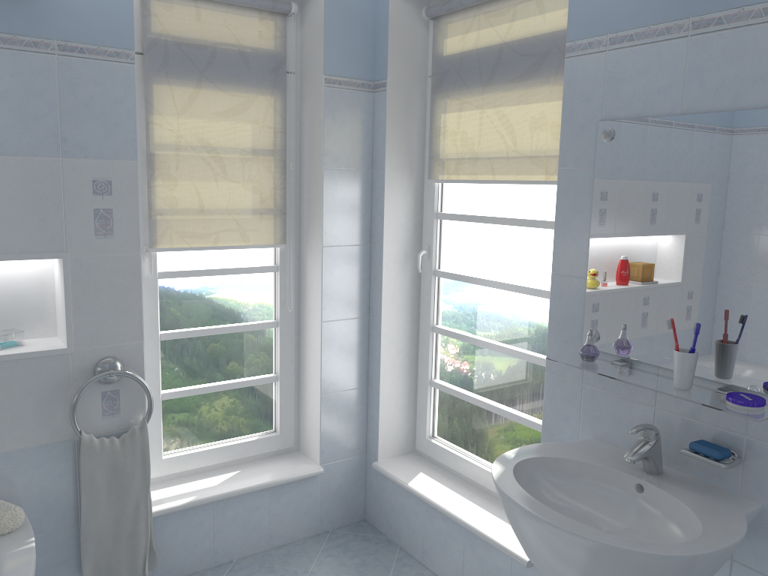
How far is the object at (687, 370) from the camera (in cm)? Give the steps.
Endpoints: (686, 352), (683, 390)
Real size ~ 9.7 cm
Size in the image = sqrt((686 - 683)**2 + (390 - 352)**2) = 38 px
Focal length ~ 670 px
Distance = focal length * real size / size in the image = 670 * 9.7 / 38 = 171.0 cm
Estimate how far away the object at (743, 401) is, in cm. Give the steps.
Endpoints: (726, 399), (765, 401)
Real size ~ 9.4 cm
Size in the image = sqrt((765 - 726)**2 + (401 - 399)**2) = 39 px
Distance = focal length * real size / size in the image = 670 * 9.4 / 39 = 161.5 cm
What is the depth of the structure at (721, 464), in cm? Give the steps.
Endpoints: (681, 453), (737, 456)
Real size ~ 14.4 cm
Size in the image = sqrt((737 - 681)**2 + (456 - 453)**2) = 56 px
Distance = focal length * real size / size in the image = 670 * 14.4 / 56 = 172.3 cm
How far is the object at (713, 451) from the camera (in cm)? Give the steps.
Endpoints: (690, 443), (730, 457)
Real size ~ 10.8 cm
Size in the image = sqrt((730 - 690)**2 + (457 - 443)**2) = 42 px
Distance = focal length * real size / size in the image = 670 * 10.8 / 42 = 172.3 cm
